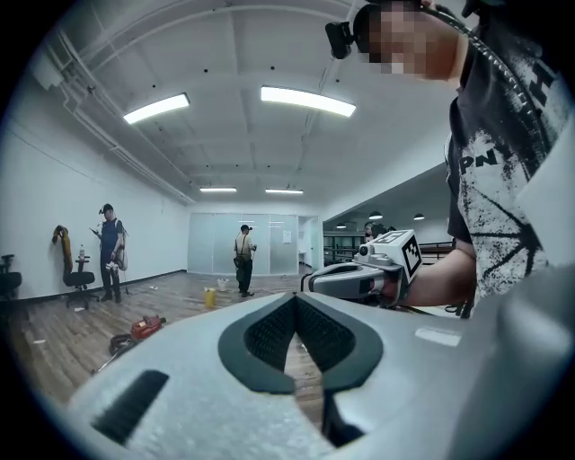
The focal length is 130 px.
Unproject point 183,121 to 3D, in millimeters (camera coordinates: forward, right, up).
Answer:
(2132, -2449, 2424)

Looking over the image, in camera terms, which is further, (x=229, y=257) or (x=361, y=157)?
(x=229, y=257)

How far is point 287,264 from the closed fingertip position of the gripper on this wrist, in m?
5.39

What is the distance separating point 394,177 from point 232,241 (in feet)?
17.50

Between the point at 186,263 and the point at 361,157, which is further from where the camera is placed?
the point at 186,263

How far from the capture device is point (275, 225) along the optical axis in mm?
5423

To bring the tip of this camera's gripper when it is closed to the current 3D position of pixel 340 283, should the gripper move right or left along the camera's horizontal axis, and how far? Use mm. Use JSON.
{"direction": "right", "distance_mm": 53}

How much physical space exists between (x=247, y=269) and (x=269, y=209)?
9.711 feet

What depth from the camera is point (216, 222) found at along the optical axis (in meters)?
4.99

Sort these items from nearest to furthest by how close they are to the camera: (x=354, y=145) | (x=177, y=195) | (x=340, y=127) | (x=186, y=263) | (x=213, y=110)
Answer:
(x=213, y=110) → (x=340, y=127) → (x=354, y=145) → (x=177, y=195) → (x=186, y=263)

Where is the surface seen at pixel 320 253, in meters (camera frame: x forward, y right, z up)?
(5.518, 1.231, -1.105)

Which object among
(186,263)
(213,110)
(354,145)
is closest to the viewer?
(213,110)

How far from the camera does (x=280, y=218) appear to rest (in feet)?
18.02

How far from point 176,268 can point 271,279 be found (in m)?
3.62

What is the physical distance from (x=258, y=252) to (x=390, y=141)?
5207mm

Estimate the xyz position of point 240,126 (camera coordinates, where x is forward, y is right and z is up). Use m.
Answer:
(2.641, -1.183, 2.379)

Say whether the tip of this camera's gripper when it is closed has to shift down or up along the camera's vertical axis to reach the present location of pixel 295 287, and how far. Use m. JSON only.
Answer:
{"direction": "down", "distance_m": 1.679}

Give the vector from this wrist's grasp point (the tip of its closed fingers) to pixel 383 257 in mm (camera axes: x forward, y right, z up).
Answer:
(68, 130, 8)

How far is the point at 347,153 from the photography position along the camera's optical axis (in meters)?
3.57

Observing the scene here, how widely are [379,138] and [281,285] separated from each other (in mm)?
4534

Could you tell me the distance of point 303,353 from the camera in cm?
114.3

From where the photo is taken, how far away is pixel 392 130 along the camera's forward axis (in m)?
1.87

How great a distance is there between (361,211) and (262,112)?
187.39 inches

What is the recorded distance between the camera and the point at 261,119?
8.254 feet

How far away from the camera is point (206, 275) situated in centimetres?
443.4

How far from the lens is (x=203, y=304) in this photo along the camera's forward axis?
218.1 centimetres

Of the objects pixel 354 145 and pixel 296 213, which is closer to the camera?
pixel 354 145
